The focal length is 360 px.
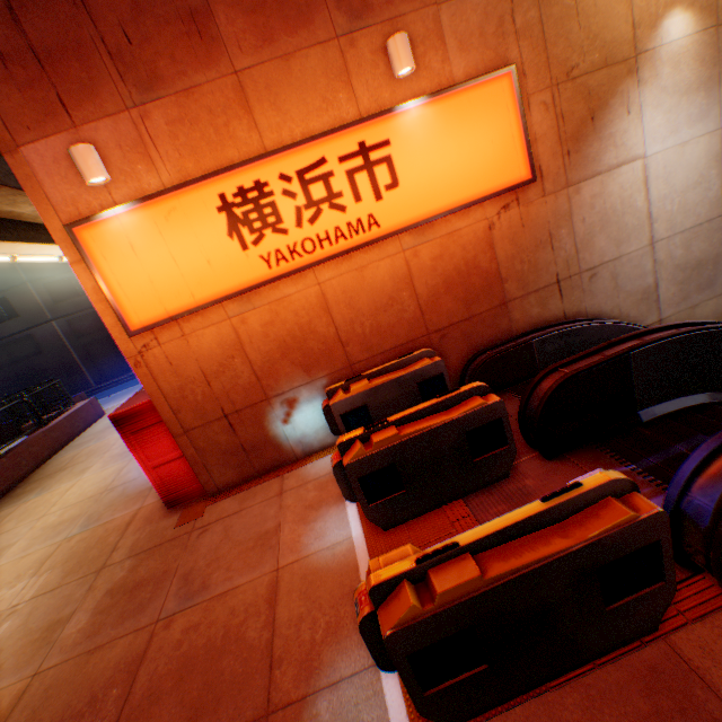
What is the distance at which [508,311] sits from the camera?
6527mm

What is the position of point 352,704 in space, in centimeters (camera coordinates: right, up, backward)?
(-7, -270, -284)

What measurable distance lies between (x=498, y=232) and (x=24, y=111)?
272 inches

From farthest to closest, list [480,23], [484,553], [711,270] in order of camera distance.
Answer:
[711,270]
[480,23]
[484,553]

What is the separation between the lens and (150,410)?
20.0 ft

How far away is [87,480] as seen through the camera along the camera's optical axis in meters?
9.50

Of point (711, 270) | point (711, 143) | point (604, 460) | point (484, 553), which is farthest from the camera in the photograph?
point (711, 270)

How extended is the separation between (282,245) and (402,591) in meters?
4.70

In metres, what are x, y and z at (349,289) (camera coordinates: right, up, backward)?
(-0.20, 1.18, -5.95)

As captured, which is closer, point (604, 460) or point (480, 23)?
point (604, 460)

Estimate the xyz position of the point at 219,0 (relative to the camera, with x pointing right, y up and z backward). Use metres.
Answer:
(-1.84, 4.68, -4.69)

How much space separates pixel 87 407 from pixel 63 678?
1421 cm

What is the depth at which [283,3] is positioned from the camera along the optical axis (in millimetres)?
4812

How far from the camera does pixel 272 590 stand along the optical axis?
13.5ft

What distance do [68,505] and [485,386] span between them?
31.9 ft

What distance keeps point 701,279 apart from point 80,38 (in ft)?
35.3

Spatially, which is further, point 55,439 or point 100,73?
point 55,439

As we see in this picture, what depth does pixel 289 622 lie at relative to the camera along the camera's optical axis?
3.68 meters

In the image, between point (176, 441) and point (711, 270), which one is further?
point (711, 270)

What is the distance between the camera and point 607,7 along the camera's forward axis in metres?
5.48

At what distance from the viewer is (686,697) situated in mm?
2250

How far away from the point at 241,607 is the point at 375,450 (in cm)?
231

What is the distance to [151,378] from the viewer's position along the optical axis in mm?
5789
